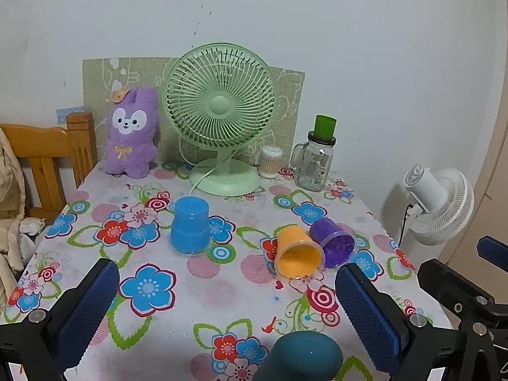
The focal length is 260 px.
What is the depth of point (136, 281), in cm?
35.3
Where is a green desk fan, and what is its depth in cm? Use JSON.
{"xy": [220, 115], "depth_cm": 46.3}
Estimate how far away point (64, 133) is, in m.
0.609
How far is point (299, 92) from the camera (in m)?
0.667
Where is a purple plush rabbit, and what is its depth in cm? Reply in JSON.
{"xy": [133, 132], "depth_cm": 58.5}
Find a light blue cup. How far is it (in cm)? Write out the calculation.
Position in the image: (189, 225)
Edge pixels: (188, 253), (195, 196)
Apparent span = √((195 − 188)² + (253 − 196)²) = 57 px
Actual span ≈ 9.3 cm
Depth = focal length × actual span ÷ apparent span = 260 × 9.3 ÷ 57 = 42.4 cm
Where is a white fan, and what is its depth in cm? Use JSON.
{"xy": [439, 204], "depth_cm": 64.2}
